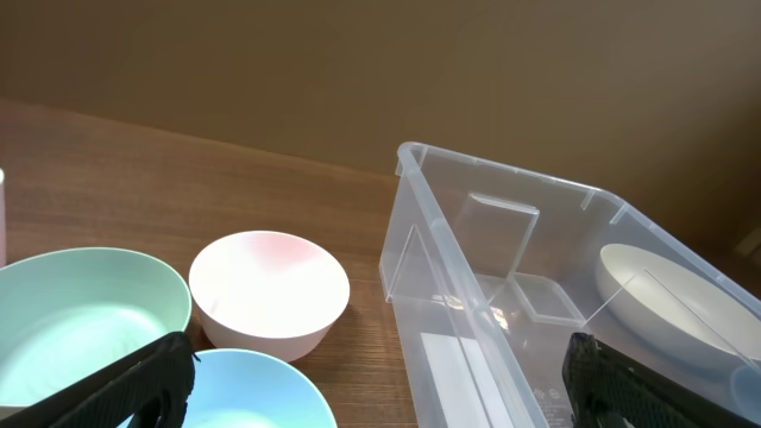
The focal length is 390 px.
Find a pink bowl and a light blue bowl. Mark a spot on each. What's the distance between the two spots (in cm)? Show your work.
Pink bowl: pixel (268, 281), depth ≈ 34.4 cm
Light blue bowl: pixel (252, 392), depth ≈ 23.9 cm
Gap across the image ≈ 5.6 cm
Depth gap = 34.4 - 23.9 = 10.5 cm
Total distance = √(gap across the image² + depth gap²) = √(5.6² + 10.5²) = 11.9 cm
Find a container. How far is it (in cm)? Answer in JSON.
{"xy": [503, 278], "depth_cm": 47.7}
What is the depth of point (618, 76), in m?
0.612
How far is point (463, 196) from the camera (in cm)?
42.0
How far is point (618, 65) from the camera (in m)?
0.603
